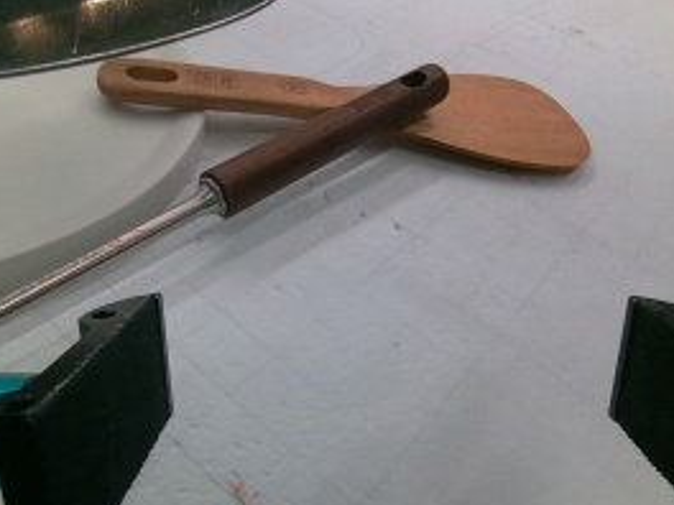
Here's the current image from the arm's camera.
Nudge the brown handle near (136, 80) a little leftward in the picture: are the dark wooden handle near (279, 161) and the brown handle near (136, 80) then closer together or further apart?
further apart
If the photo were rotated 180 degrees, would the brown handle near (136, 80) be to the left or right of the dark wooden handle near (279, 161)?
right
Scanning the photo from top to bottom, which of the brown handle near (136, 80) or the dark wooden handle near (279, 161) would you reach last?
the dark wooden handle
